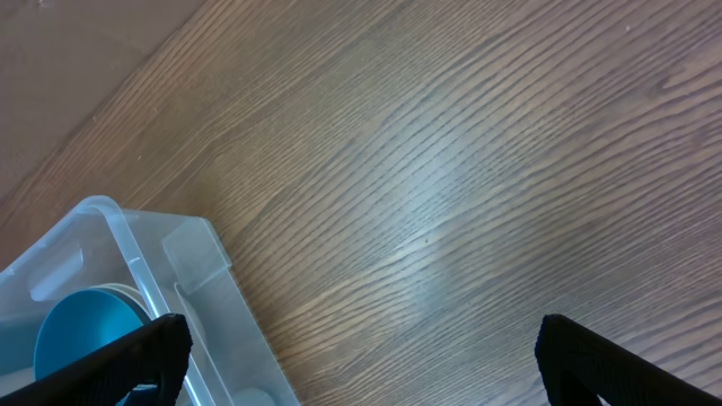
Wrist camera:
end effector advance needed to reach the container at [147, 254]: 194 mm
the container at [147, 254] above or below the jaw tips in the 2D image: above
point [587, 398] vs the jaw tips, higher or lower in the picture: lower
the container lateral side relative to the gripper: left
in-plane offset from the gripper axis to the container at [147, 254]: 183 mm to the left and 101 mm down
